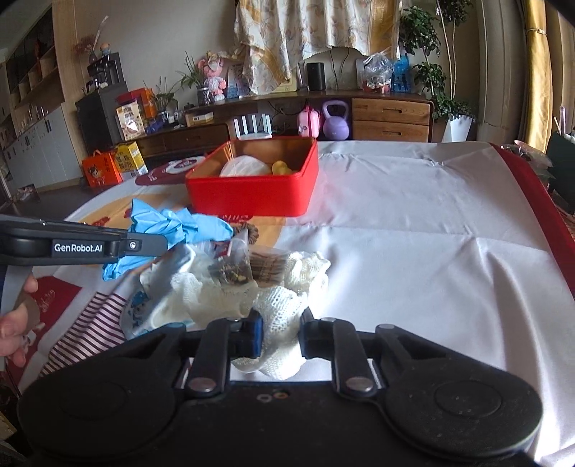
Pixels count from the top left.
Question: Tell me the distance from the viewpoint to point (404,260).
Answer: That's 27.2 cm.

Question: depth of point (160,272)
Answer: 22.5 cm from the camera.

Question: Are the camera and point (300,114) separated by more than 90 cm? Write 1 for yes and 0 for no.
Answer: 1

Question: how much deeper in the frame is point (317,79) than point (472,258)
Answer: by 134.8 cm

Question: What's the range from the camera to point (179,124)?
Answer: 179.5 cm, roughly.

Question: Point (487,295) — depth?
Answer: I'd say 21.4 cm.

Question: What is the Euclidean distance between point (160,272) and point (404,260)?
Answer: My estimate is 24.9 cm.

